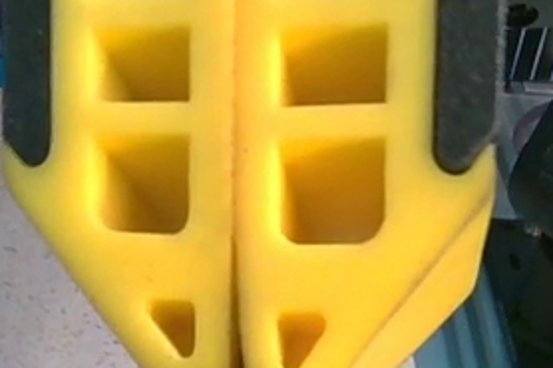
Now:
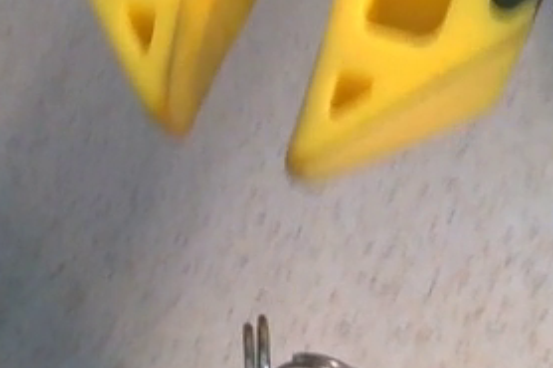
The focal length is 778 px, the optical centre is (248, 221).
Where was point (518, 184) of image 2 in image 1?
out of view
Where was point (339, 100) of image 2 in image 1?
moved
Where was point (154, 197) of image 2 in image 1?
out of view
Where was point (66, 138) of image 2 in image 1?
out of view
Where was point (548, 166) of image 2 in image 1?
out of view
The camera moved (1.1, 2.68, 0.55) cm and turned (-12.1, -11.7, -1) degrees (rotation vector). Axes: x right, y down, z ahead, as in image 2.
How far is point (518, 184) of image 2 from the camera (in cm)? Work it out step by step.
In image 1: out of view, so can't triangulate
Depth ~ 39.8 cm
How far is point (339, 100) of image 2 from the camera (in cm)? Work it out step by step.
In image 1: it moved, so can't triangulate
Depth ~ 10.7 cm
